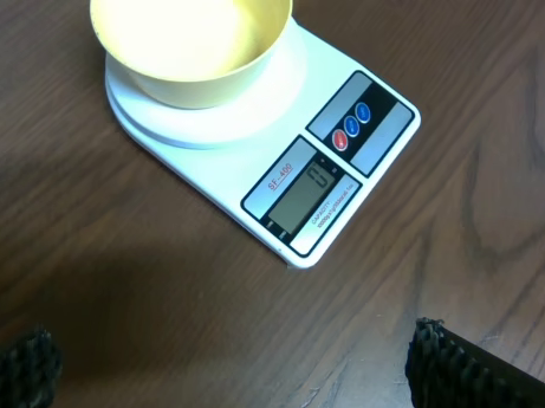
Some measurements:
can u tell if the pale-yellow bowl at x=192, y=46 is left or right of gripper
left
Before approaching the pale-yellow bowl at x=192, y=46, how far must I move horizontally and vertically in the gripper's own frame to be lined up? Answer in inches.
left: 1.2 inches, up: 2.3 inches
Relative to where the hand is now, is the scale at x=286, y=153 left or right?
right
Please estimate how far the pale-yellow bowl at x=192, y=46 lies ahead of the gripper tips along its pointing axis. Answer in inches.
8.5 inches
